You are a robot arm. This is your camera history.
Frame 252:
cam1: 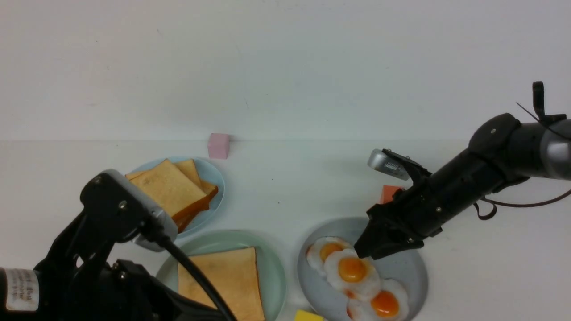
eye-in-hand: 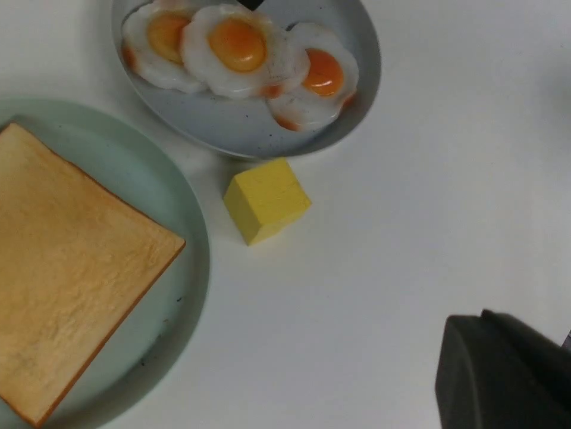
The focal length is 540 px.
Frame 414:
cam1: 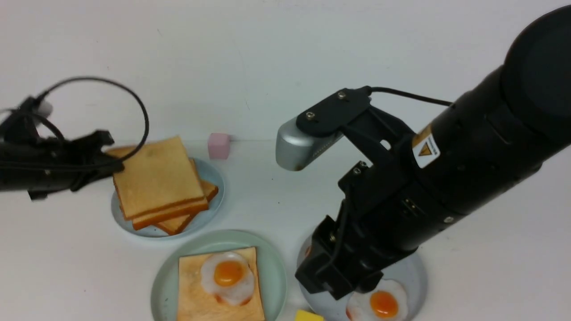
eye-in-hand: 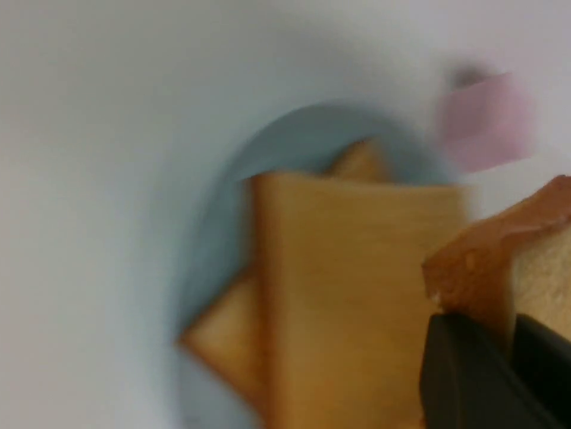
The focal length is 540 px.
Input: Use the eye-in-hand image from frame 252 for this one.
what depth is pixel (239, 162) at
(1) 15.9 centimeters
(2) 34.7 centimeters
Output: 2
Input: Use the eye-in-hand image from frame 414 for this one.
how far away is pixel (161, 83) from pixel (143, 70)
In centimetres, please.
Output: 0.8 centimeters
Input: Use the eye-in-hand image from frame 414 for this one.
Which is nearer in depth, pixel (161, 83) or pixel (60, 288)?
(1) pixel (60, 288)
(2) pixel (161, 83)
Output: 1
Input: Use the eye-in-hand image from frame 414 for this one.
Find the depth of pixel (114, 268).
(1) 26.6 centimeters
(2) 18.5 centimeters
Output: 2
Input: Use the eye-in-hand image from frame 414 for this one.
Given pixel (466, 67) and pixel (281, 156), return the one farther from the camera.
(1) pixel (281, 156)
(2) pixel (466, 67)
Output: 2
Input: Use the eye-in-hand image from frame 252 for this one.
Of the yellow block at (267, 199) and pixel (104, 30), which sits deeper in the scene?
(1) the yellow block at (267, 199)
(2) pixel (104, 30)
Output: 2
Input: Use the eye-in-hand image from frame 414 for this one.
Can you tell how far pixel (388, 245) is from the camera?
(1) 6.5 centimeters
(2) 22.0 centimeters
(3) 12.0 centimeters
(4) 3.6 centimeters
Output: 2
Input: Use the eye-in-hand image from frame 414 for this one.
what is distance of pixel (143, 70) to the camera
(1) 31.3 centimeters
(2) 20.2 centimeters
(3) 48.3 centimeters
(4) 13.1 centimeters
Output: 2
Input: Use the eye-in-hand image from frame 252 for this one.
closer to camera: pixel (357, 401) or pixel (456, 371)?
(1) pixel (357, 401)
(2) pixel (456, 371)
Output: 2
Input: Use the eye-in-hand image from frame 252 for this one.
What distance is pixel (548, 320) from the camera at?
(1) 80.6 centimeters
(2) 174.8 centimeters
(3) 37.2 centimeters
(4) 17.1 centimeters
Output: 3
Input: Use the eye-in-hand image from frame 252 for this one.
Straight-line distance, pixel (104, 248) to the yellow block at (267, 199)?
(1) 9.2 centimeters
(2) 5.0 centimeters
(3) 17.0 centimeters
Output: 1
